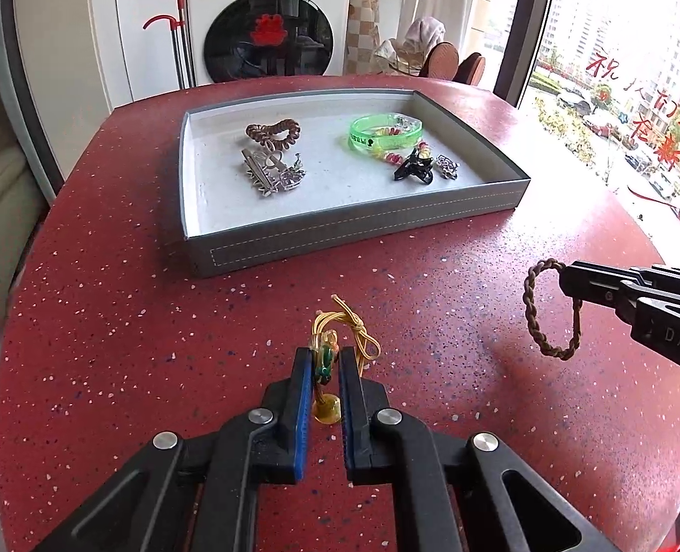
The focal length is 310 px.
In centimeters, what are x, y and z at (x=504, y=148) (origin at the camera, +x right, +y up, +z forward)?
(22.7, 17.4, 35.6)

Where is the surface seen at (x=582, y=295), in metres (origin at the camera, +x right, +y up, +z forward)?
(0.144, -0.011, 0.141)

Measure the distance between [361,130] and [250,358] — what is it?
0.259 m

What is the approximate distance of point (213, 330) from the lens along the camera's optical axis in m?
0.165

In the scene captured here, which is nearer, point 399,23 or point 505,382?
point 505,382

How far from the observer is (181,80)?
0.744 meters

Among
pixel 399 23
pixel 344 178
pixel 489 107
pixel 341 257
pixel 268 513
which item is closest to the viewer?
pixel 268 513

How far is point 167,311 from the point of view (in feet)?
0.554

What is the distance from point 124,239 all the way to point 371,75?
499 mm

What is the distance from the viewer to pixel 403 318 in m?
0.182

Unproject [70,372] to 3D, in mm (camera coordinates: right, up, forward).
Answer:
(-170, -62, 133)

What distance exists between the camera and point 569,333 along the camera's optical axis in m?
0.185

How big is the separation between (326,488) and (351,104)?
380mm

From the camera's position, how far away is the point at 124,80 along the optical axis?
0.754m

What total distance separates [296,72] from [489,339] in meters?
1.235

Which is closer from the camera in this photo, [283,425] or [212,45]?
[283,425]

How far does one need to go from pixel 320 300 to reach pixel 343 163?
5.73 inches

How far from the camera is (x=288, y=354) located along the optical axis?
0.162m

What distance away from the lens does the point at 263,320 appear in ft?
0.568

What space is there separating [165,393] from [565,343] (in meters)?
0.263

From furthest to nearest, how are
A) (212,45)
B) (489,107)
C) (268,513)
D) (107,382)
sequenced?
(212,45) → (489,107) → (107,382) → (268,513)

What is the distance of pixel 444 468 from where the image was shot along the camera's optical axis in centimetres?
6.2

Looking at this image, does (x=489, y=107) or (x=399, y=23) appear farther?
(x=399, y=23)
